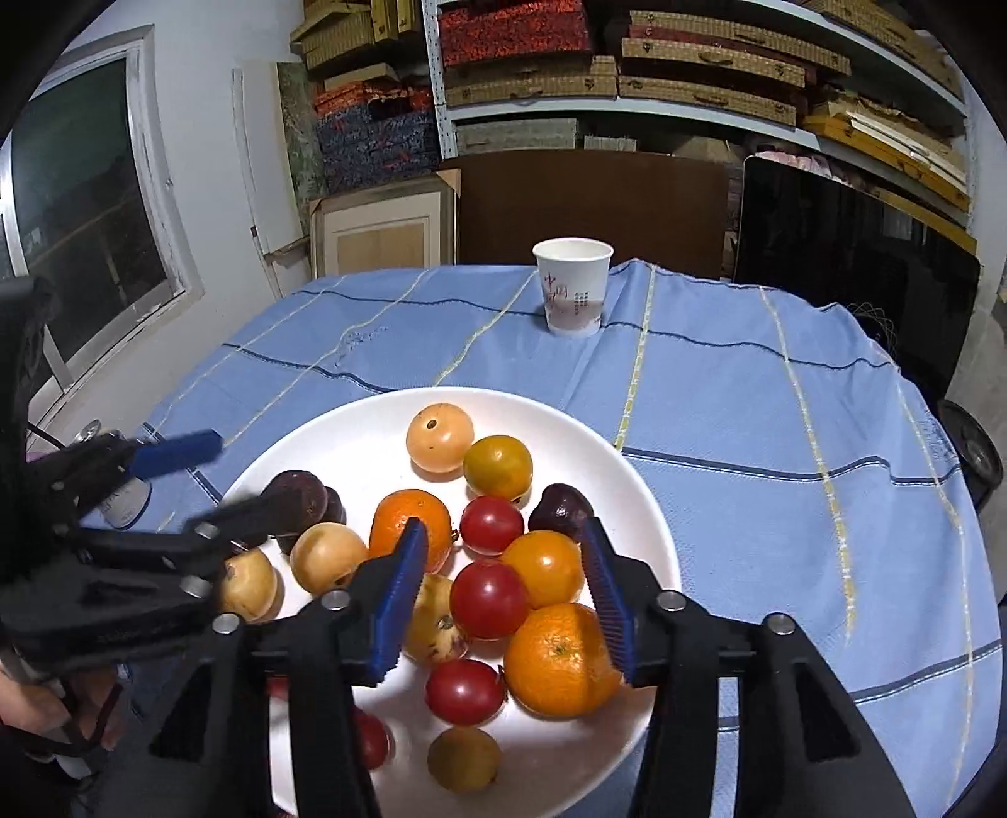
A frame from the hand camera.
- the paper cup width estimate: 0.06 m
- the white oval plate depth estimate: 0.24 m
